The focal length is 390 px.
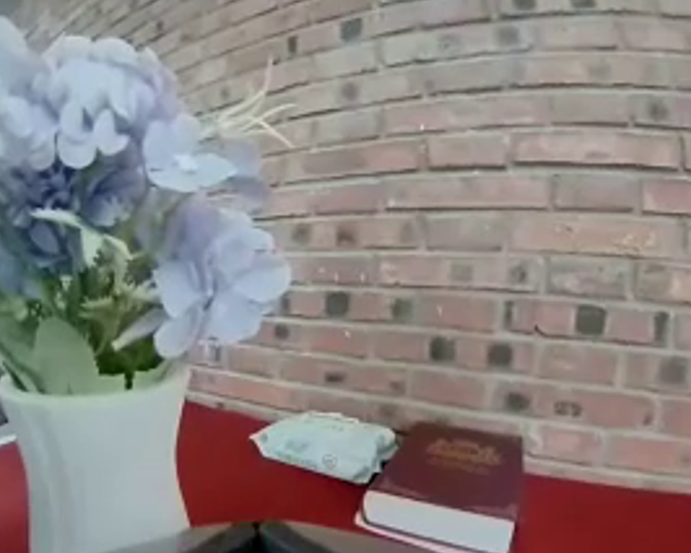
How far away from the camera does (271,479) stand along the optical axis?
0.480 m

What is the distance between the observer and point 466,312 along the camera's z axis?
0.581 metres

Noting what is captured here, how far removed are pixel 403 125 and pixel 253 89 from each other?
30.1 cm

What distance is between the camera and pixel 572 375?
1.722ft

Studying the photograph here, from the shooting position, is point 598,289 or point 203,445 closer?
point 598,289

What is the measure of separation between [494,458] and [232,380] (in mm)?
497

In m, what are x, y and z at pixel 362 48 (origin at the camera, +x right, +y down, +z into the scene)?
(0.039, -0.381, 0.632)

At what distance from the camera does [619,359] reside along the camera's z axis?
50.2 cm

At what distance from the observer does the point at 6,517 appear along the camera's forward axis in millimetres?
281

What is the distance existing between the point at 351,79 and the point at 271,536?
679 mm

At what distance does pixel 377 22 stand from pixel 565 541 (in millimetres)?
775

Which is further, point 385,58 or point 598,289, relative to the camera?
point 385,58

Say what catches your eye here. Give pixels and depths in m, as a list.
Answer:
- white vase (100, 468): 0.109 m

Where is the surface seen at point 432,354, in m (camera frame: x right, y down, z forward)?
(0.134, 0.116, 0.597)

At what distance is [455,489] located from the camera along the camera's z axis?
1.249 feet

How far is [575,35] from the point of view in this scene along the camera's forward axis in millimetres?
517

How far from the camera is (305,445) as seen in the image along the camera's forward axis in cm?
50.9
